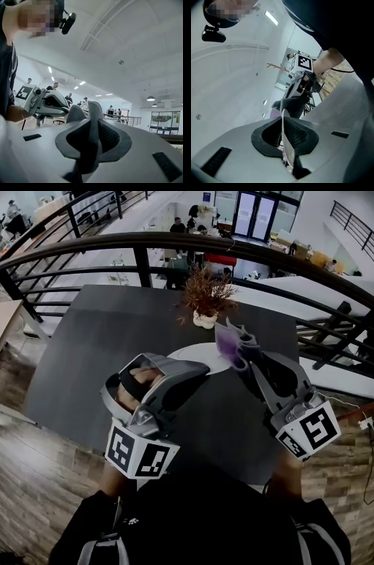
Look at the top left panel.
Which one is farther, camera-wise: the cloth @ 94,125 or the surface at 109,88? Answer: The surface at 109,88 lies farther out.
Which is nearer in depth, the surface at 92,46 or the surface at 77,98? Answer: Closer: the surface at 92,46
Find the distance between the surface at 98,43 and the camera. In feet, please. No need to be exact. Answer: The camera is 6 ft from the surface at 98,43.
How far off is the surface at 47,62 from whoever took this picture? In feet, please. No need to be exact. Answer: Somewhere near 6 ft.
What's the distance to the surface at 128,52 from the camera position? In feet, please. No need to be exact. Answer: About 7 ft.
